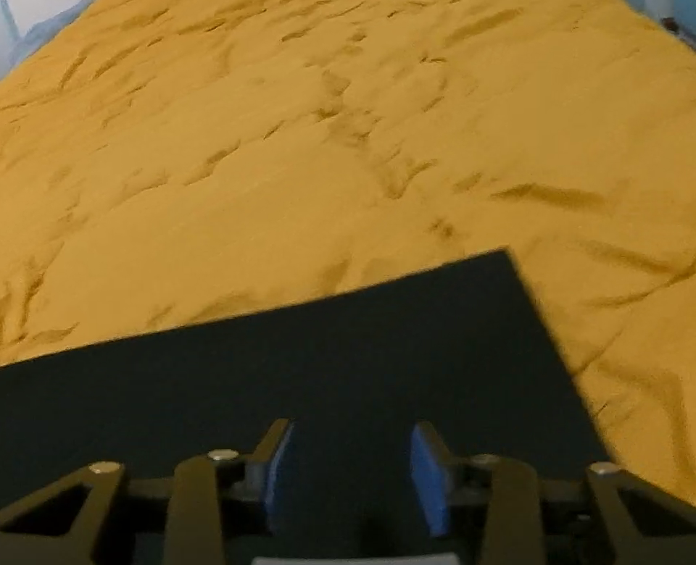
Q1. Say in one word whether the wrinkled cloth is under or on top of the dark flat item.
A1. Under

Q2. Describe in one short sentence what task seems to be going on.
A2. A gripper is positioned over a dark, flat item, perhaps to pick it up or move it.

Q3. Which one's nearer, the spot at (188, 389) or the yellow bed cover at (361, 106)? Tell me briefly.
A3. The spot at (188, 389) is closer.

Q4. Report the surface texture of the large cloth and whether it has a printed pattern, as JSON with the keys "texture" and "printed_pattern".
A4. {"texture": "wrinkled", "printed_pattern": false}

